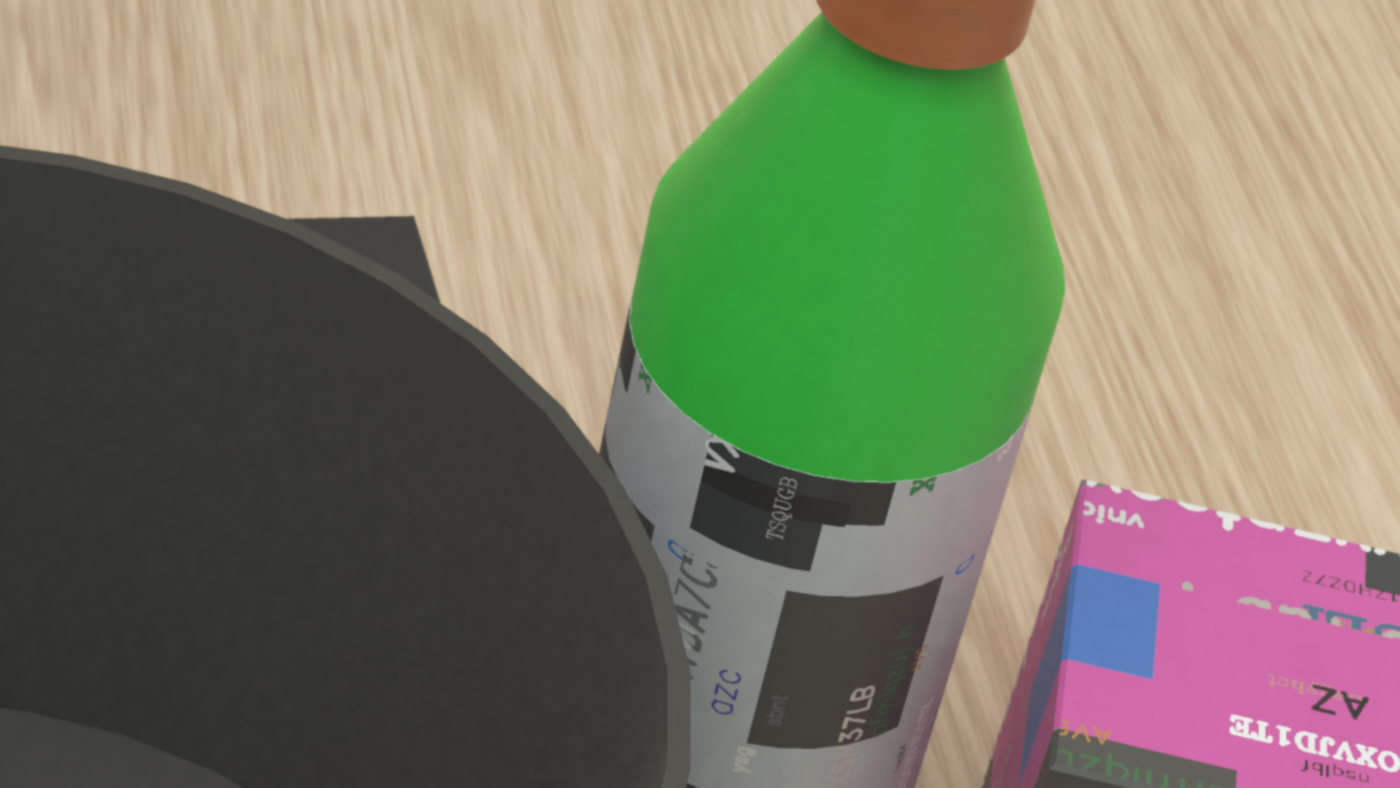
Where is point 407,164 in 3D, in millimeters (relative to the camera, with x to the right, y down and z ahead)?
(-59, -47, 719)

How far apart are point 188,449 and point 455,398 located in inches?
2.20

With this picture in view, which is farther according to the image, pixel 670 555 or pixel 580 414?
pixel 580 414

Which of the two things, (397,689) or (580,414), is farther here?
(580,414)

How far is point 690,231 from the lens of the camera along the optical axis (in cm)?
49.7

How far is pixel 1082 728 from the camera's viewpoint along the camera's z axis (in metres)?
0.522

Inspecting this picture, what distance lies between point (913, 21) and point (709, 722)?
12.1 centimetres

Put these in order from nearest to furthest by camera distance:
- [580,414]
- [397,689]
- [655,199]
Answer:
[655,199] < [397,689] < [580,414]

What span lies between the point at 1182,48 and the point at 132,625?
1.080 feet

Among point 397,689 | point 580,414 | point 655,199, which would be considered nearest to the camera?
point 655,199

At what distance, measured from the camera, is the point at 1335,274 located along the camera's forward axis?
74.6cm

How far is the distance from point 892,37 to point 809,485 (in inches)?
2.68

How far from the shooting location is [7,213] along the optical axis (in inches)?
20.44

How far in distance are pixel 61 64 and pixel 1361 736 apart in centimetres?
32.3

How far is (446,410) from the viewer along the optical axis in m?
0.509

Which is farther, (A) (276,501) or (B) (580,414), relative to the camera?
(B) (580,414)

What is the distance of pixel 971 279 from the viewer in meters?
0.489

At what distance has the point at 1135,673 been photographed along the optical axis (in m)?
0.533

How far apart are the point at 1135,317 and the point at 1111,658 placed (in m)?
0.198

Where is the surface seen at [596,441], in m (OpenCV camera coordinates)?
(-0.019, 0.009, 0.665)

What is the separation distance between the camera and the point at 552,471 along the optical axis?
493mm

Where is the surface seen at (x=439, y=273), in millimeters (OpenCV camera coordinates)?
(-51, -24, 694)

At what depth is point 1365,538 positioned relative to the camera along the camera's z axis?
682mm
